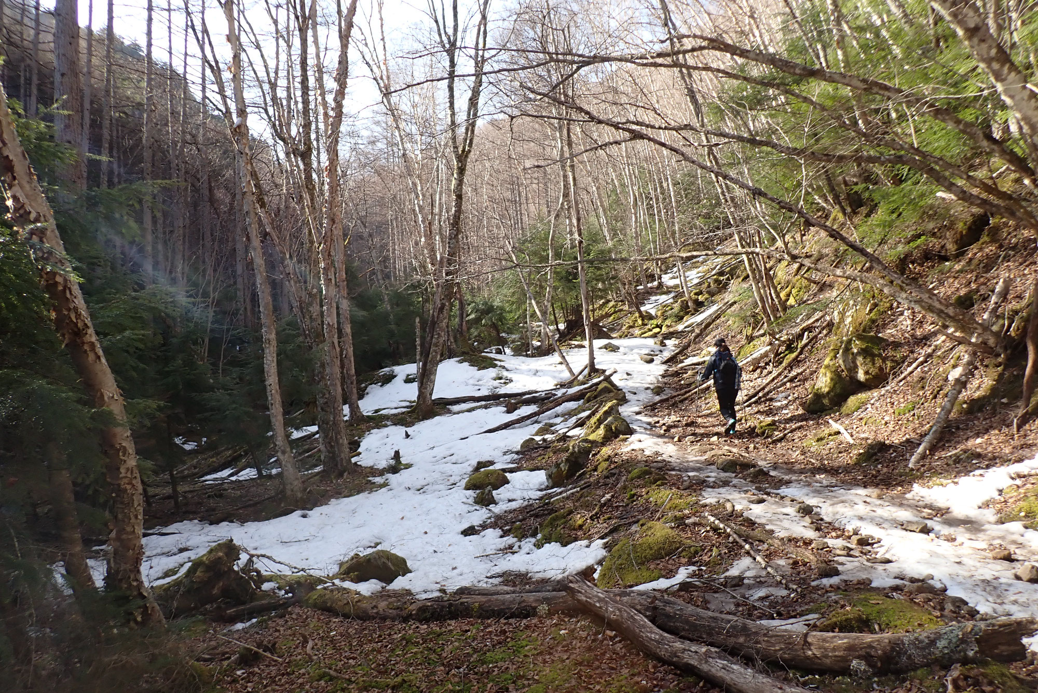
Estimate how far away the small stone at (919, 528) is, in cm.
444.5
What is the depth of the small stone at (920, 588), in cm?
342.4
